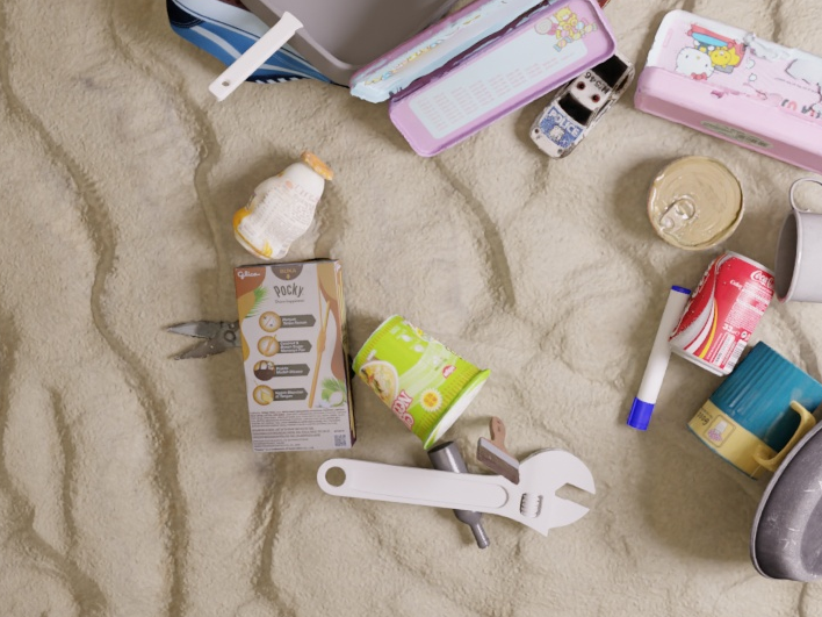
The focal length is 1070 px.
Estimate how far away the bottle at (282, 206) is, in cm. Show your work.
Endpoints: (324, 162), (246, 250)
Real span: about 11.4 cm
Apparent span = sqrt((324 - 246)^2 + (250 - 162)^2) = 118 px
Depth = focal length * real span / apparent span = 1070 * 11.4 / 118 = 103.4 cm
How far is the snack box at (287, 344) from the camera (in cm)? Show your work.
Endpoints: (289, 261), (306, 450)
Real span: about 18.9 cm
Apparent span = sqrt((306 - 289)^2 + (450 - 261)^2) = 190 px
Depth = focal length * real span / apparent span = 1070 * 18.9 / 190 = 106.4 cm
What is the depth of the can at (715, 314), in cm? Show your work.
Endpoints: (754, 260), (696, 365)
Real span: about 11.1 cm
Apparent span = sqrt((754 - 696)^2 + (365 - 260)^2) = 120 px
Depth = focal length * real span / apparent span = 1070 * 11.1 / 120 = 99.0 cm
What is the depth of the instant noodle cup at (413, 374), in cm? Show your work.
Endpoints: (368, 337), (462, 412)
Real span: about 11.7 cm
Apparent span = sqrt((462 - 368)^2 + (412 - 337)^2) = 120 px
Depth = focal length * real span / apparent span = 1070 * 11.7 / 120 = 104.3 cm
